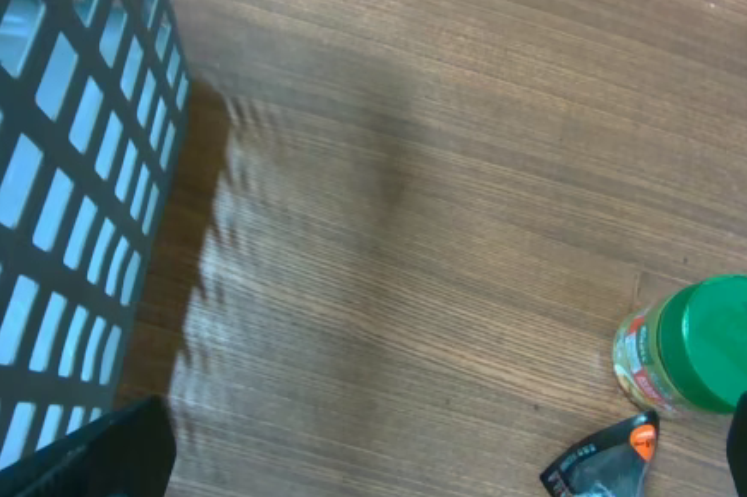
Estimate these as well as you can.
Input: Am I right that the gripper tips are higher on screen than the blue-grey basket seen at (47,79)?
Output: no
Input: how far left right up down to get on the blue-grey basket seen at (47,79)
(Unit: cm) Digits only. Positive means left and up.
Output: [+12, +4]
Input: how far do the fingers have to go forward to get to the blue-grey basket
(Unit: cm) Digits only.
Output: 10
